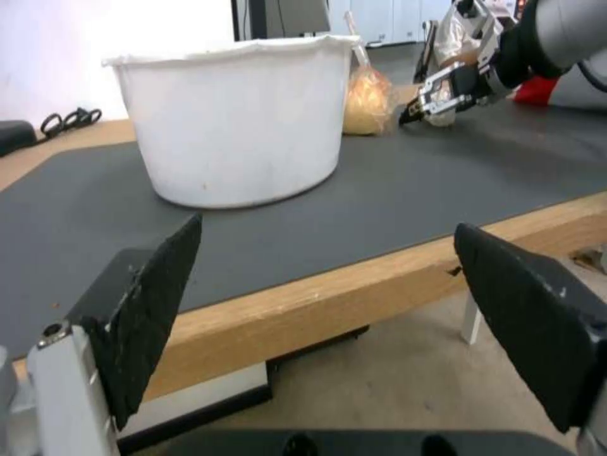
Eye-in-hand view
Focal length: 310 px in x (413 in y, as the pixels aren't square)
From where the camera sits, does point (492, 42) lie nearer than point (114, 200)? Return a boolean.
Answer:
false
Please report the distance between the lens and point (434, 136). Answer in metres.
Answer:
0.388m
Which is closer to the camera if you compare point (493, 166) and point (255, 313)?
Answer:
point (255, 313)
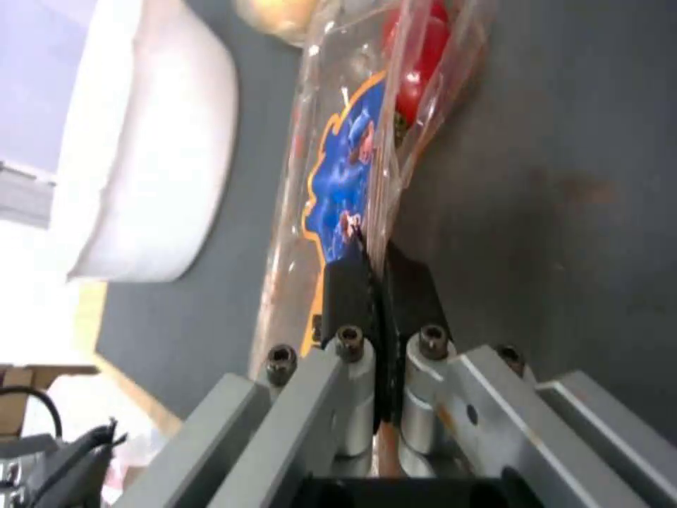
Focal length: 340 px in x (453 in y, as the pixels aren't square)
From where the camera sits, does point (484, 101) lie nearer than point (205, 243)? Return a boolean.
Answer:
true
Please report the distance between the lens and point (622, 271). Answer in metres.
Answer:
0.123m
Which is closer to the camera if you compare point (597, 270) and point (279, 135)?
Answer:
point (597, 270)
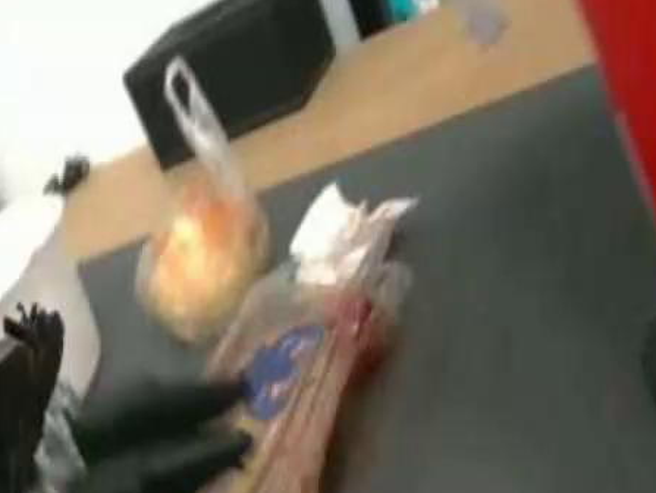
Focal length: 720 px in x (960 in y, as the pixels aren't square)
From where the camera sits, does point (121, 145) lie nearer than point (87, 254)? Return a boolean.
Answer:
false
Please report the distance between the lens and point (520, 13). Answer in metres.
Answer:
0.671m
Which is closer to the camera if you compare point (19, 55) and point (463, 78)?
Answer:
point (463, 78)
